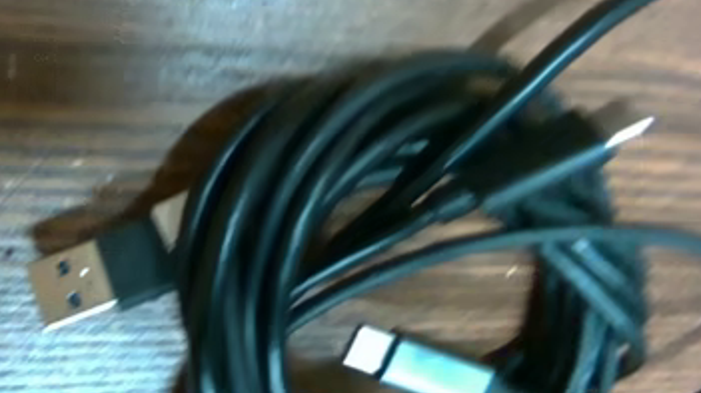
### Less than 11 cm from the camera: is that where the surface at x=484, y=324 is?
No.

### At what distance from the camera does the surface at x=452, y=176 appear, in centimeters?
It's 11.9 cm away.

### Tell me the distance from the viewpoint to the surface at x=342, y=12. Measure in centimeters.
Its depth is about 12.0 cm.

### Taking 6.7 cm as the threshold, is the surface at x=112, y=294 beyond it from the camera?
Yes.

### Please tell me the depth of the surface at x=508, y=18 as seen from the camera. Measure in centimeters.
Roughly 13.3 cm.

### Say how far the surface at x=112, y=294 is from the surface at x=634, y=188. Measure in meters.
Roughly 0.118 m in a straight line.

